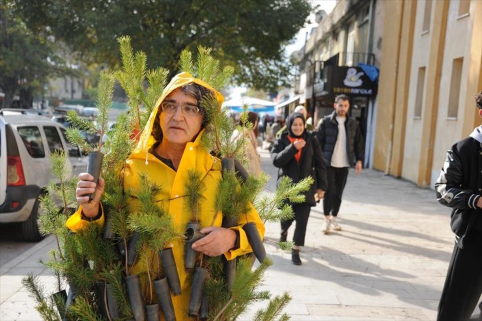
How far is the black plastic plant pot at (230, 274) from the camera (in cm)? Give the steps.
Edge pixels: (229, 260), (229, 290)
Actual size ≈ 12.3 cm
Apparent size = 290 - 260 = 30 px
Focal length ≈ 510 px
Distance from the camera = focal length · actual size / apparent size = 510 · 12.3 / 30 = 209.1 cm
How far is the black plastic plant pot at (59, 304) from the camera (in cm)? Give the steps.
Edge pixels: (55, 292), (65, 318)
Actual size ≈ 11.3 cm
Apparent size = √((65 - 55)² + (318 - 292)²) = 28 px
Distance from the camera = focal length · actual size / apparent size = 510 · 11.3 / 28 = 205.8 cm
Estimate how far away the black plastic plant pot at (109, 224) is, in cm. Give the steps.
Edge pixels: (110, 212), (108, 239)
Actual size ≈ 10.8 cm
Apparent size = √((110 - 108)² + (239 - 212)²) = 27 px
Distance from the camera = focal length · actual size / apparent size = 510 · 10.8 / 27 = 204.0 cm
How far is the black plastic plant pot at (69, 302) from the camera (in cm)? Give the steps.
Edge pixels: (73, 283), (67, 320)
Actual size ≈ 15.5 cm
Apparent size = √((73 - 67)² + (320 - 283)²) = 37 px
Distance from the camera = focal length · actual size / apparent size = 510 · 15.5 / 37 = 213.6 cm
